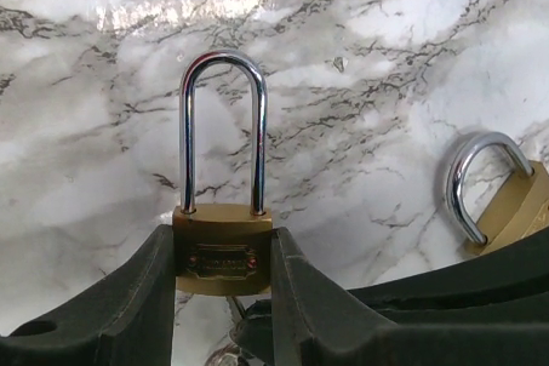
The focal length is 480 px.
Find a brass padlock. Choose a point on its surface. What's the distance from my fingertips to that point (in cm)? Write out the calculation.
Where the fingertips would meet: at (225, 239), depth ≈ 14.9 cm
Brass padlock: at (222, 239), depth ≈ 13.7 cm
Forward = object depth − fingertip depth = 13.7 − 14.9 = -1.2 cm
Right of the fingertips ≈ 0.0 cm
Down from the fingertips ≈ -0.1 cm
Total distance = √(forward² + right² + down²) = √((-1.2)² + 0.0² + (-0.1)²) = 1.2 cm
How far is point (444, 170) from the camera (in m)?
0.25
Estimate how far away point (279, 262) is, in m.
0.12
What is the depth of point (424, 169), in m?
0.24
